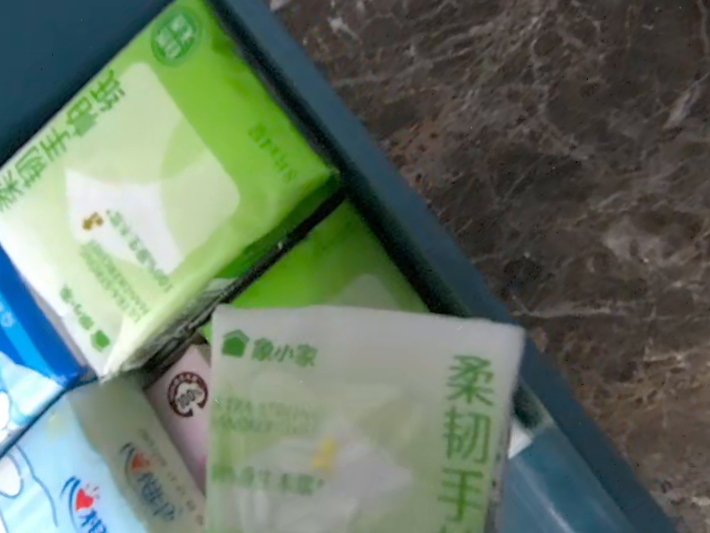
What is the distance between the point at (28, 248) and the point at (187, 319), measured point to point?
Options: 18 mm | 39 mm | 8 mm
39 mm

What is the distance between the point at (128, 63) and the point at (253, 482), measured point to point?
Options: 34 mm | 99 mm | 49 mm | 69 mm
99 mm

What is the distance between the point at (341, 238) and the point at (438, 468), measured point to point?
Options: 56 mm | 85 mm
85 mm

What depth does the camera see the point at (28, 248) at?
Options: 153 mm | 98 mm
153 mm

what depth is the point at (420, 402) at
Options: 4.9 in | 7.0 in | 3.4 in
3.4 in

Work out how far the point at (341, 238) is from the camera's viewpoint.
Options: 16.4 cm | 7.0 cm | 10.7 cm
16.4 cm

